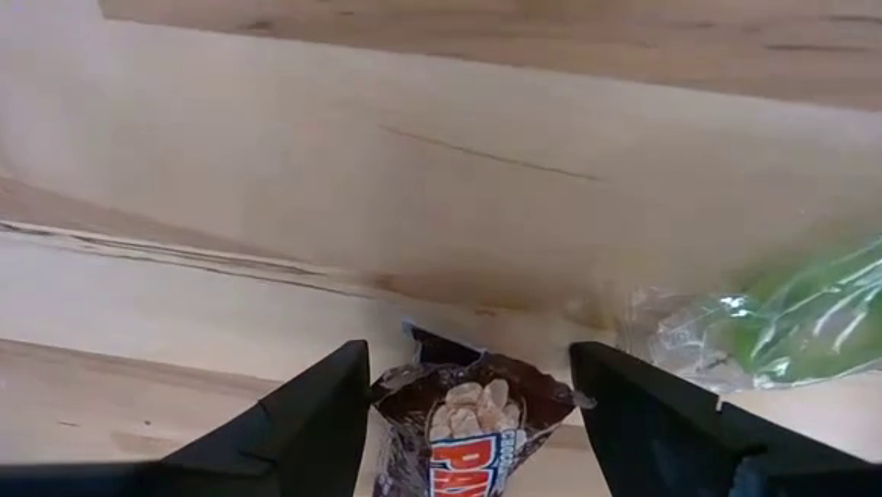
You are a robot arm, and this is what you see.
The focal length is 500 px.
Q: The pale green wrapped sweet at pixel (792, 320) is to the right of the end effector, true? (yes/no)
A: Yes
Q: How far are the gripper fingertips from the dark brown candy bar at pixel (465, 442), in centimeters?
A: 2.4
